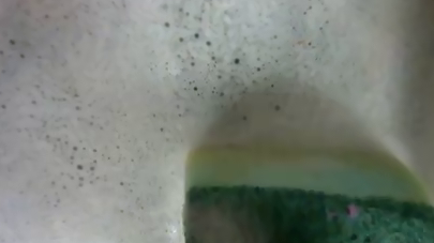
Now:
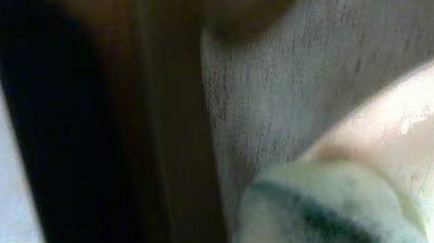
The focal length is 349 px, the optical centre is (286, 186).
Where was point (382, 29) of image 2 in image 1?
out of view
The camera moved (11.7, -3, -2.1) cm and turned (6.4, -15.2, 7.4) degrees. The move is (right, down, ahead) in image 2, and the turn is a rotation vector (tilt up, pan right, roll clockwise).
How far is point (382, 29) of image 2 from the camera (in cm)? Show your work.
Match in image 1: out of view, so can't triangulate
Depth ~ 8.9 cm
